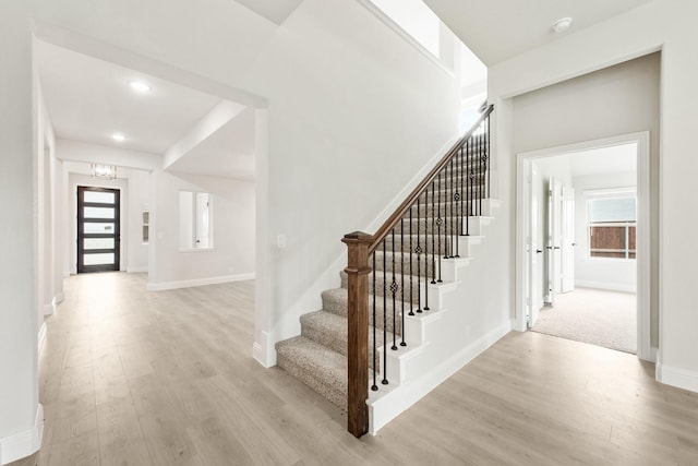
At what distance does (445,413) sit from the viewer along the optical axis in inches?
82.3

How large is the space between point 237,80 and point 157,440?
2.67m

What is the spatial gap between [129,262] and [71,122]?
19.2 feet

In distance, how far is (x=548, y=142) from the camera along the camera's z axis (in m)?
3.53

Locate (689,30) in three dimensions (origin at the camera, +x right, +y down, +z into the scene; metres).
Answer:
(2.76, -1.64, 2.40)

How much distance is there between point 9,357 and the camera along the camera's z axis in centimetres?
163

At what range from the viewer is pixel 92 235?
8.95 m

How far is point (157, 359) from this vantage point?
2945mm

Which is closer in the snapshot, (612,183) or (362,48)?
(362,48)

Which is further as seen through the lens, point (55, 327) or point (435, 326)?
point (55, 327)

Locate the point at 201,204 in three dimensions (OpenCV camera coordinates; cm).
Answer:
(-398, -76, 797)

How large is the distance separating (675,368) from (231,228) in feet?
25.6

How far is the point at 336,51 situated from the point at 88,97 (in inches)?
122

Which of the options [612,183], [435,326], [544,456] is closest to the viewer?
[544,456]

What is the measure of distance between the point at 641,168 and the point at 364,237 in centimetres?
295

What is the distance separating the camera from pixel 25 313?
1674 millimetres

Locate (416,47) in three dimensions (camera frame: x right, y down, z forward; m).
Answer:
(1.02, -2.82, 4.50)

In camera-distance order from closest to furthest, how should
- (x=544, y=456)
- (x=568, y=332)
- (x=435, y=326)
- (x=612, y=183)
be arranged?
(x=544, y=456)
(x=435, y=326)
(x=568, y=332)
(x=612, y=183)

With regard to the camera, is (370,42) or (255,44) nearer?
(255,44)

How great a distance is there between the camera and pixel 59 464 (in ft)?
5.36

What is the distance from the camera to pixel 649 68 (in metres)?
2.87

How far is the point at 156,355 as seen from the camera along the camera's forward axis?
304 centimetres

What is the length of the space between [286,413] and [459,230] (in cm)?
239
